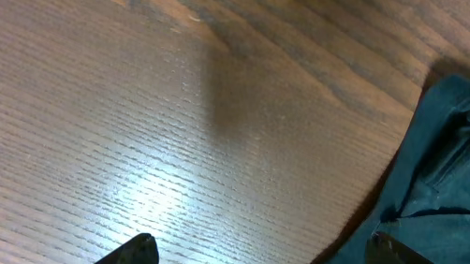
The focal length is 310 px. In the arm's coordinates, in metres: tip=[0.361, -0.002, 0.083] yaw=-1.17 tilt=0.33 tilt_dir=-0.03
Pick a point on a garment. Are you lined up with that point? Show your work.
Garment: pixel (467, 207)
Spot straight below the gripper: (239, 172)
Error right in the image ≈ 0.159 m
Error up in the image ≈ -0.030 m
Image right, in the arm's axes = (cos(yaw), sin(yaw)) = (cos(-1.17), sin(-1.17)) = (0.390, -0.921)
Image up, in the arm's axes = (-sin(yaw), cos(yaw)) = (0.921, 0.390)
Move = error right × image right + error up × image up = 0.159 × (0.390, -0.921) + (-0.030) × (0.921, 0.390) = (0.034, -0.158) m
Goal = tip + move = (0.361, -0.002) + (0.034, -0.158) = (0.395, -0.160) m
Length of the move = √(0.034² + (-0.158)²) = 0.162 m
Lined up (within 0.02 m)? 0.162 ≥ 0.02, so no
